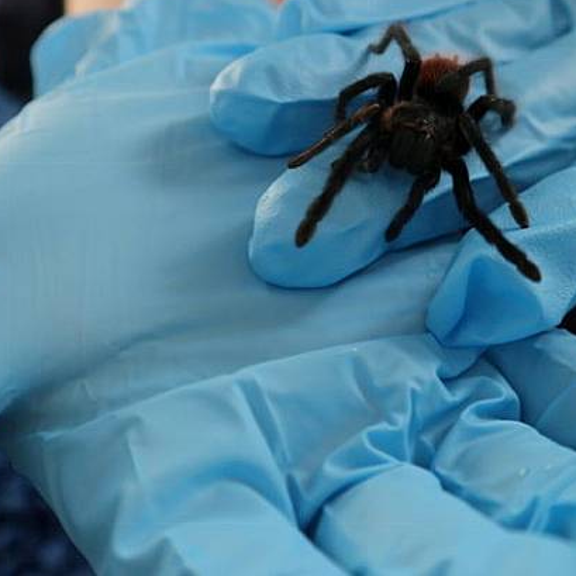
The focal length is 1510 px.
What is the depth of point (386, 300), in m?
0.30
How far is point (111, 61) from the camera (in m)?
0.34
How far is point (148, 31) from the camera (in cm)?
34.2
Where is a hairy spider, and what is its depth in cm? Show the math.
Pixel: (421, 141)
Edges: (342, 90), (540, 271)
Size in the image = √((540 − 342)² + (271 − 90)²) = 268 px
Actual size ≈ 5.3 cm
Distance = focal length × actual size ÷ size in the image = 1510 × 5.3 ÷ 268 = 29.9 cm
